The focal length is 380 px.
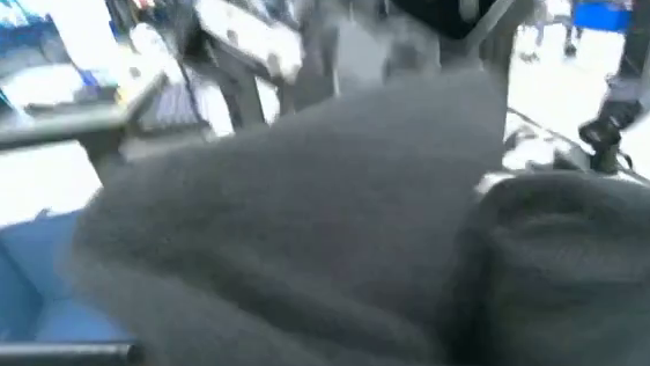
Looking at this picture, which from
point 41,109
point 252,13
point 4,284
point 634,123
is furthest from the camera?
point 41,109

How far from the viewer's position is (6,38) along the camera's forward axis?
2.582ft

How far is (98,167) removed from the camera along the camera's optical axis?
0.829 m

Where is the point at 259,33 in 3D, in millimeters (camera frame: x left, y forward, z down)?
(28, 162, -64)

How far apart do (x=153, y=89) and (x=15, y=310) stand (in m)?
0.685

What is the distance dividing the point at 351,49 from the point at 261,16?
48 millimetres

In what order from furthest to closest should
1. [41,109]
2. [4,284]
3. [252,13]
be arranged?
[41,109], [4,284], [252,13]

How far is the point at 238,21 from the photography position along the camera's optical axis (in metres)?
0.163

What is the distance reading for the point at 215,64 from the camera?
6.97 inches

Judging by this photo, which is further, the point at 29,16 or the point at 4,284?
the point at 29,16

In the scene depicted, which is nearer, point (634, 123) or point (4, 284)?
point (4, 284)

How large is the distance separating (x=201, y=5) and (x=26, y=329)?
19.72 inches

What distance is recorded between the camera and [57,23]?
844 millimetres

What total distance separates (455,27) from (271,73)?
83 mm

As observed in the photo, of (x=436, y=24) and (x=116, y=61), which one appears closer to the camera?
(x=436, y=24)

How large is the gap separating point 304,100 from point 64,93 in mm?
931

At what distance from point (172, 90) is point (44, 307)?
681 millimetres

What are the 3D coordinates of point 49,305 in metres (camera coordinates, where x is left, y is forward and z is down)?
(0.372, 0.503, 0.165)

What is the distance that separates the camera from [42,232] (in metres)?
0.475

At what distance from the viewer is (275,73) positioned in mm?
164

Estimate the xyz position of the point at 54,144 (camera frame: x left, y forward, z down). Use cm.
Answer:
(55.7, 78.2, -7.9)

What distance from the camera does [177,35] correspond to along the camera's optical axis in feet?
0.547

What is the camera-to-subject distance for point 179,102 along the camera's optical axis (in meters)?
0.947
